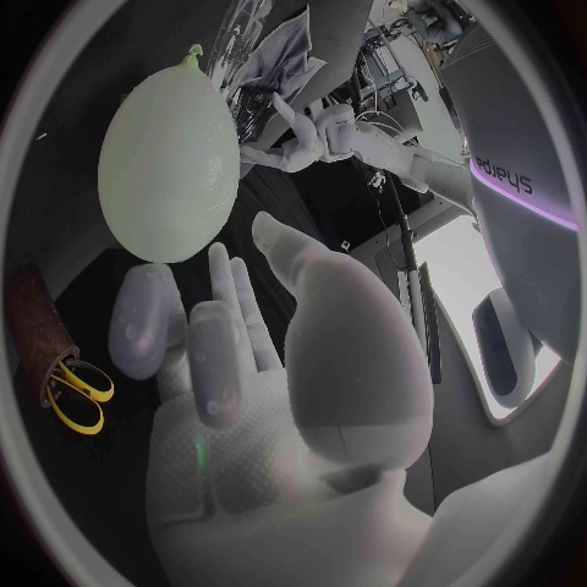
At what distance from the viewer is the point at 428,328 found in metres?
0.460

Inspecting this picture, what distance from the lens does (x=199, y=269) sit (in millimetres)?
747

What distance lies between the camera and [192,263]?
0.716 m

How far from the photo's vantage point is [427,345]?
0.447 meters

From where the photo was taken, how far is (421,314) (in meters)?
0.490

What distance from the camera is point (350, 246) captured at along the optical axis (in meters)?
2.845

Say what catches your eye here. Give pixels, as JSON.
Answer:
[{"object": "brown holder", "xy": [27, 322]}, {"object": "scissors", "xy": [67, 394]}, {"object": "balloon", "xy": [165, 153]}]

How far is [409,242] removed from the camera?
587 millimetres
